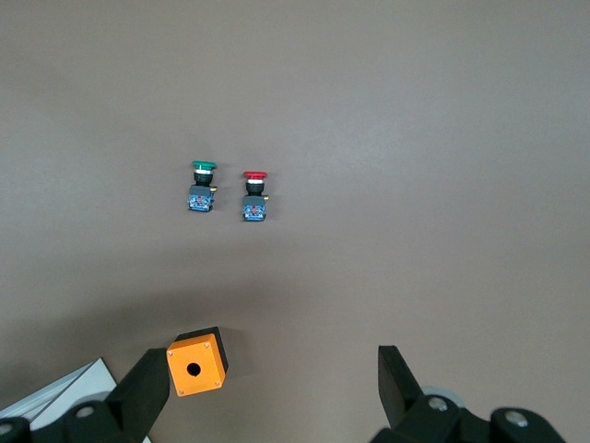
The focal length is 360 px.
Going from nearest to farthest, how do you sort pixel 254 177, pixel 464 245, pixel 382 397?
1. pixel 382 397
2. pixel 254 177
3. pixel 464 245

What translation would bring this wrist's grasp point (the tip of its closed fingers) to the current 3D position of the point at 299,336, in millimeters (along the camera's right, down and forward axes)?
(14, 135, 449)

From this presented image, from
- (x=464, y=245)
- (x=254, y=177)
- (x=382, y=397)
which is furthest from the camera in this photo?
(x=464, y=245)

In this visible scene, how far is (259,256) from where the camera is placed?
59.6 cm

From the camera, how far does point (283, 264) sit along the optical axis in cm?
59.8

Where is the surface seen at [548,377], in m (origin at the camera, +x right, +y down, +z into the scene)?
(0.445, 0.274, 0.624)

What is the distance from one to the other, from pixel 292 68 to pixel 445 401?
55.0cm

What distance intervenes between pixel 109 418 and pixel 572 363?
77.2 centimetres

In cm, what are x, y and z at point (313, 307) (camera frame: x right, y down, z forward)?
(2.8, 14.4, 60.7)

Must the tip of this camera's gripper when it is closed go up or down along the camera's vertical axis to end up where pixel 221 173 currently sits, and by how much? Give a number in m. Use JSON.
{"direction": "up", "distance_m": 0.141}

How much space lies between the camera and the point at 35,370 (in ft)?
2.012

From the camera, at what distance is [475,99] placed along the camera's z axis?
57.1cm

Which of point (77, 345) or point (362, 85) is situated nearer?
point (362, 85)

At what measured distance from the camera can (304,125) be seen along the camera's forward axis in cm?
57.4

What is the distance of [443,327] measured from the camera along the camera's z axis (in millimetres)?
613

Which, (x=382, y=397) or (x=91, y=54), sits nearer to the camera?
(x=382, y=397)

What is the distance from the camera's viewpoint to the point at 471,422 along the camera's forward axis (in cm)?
10.3

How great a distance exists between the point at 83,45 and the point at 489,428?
2.266 ft

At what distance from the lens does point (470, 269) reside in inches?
23.71

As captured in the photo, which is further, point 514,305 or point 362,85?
point 514,305

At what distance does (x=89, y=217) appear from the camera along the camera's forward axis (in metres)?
0.587

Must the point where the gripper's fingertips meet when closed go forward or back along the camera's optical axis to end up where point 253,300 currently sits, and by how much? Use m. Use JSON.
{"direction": "forward", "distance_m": 0.441}

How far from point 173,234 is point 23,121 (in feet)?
0.983

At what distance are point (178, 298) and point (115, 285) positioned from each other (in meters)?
0.108

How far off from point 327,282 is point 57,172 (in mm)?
481

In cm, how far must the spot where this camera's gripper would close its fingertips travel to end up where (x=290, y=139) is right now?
45.6

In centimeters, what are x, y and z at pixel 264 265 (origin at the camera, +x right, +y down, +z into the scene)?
(-5.5, 7.1, 59.8)
